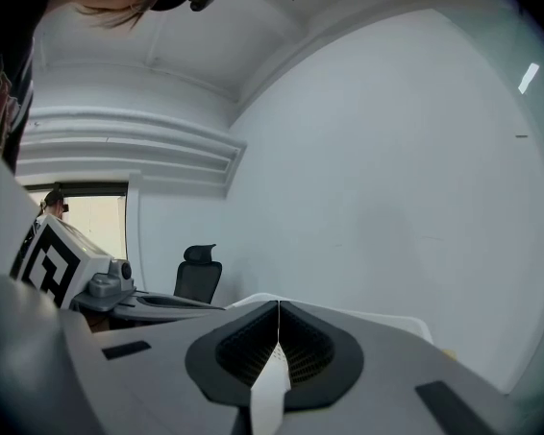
Query: Estimate the camera's range to the spot at (393, 131). (Unit: inches)
Result: 20
Query: Estimate the camera's range to the spot at (275, 162). (Unit: inches)
Result: 42
Query: Estimate the camera's range to the spot at (234, 226). (Unit: inches)
Result: 58
